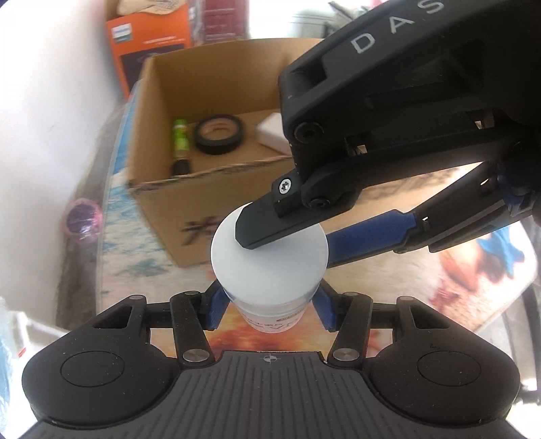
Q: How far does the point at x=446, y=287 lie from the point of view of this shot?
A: 20.5 centimeters
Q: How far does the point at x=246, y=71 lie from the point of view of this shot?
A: 27.1 centimeters
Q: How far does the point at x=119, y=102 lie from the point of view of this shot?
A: 111.0 centimeters
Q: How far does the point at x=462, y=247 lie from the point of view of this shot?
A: 23.1 centimeters
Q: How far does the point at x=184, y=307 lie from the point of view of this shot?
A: 8.8 centimeters
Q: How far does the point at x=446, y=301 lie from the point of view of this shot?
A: 19.7 centimeters
